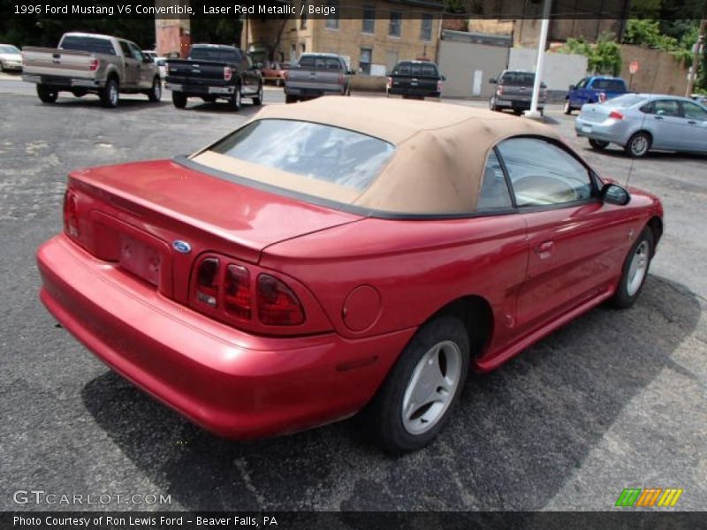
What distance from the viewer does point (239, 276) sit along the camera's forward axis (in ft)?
6.91

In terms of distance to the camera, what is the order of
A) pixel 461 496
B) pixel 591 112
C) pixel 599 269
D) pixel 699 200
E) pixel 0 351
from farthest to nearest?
pixel 591 112
pixel 699 200
pixel 599 269
pixel 0 351
pixel 461 496

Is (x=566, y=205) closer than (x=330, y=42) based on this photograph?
Yes

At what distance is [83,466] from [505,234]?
216cm

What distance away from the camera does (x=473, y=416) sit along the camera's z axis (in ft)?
10.1

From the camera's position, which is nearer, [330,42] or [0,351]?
[0,351]

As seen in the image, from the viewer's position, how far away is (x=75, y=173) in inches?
116

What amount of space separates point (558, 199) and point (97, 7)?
169 feet

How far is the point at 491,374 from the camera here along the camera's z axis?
3.53 meters

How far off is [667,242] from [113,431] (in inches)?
253

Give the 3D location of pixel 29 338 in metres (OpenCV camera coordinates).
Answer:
(-1.91, 0.43, 3.45)

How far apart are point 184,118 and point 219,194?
12866mm

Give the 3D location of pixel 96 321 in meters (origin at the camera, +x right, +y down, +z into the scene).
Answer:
(-1.08, 0.24, 2.47)

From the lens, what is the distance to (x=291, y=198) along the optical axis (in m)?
2.56

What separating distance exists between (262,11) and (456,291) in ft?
169

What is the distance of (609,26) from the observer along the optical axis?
214 ft

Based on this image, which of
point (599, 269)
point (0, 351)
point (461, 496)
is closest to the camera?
point (461, 496)

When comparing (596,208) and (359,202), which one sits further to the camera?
(596,208)

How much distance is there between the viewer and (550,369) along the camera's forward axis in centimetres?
363

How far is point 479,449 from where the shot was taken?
2.80 metres

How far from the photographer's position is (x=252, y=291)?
2078mm

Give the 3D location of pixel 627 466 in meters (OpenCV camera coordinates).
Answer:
(1.30, 0.96, 2.78)

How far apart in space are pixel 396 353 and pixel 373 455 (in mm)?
597
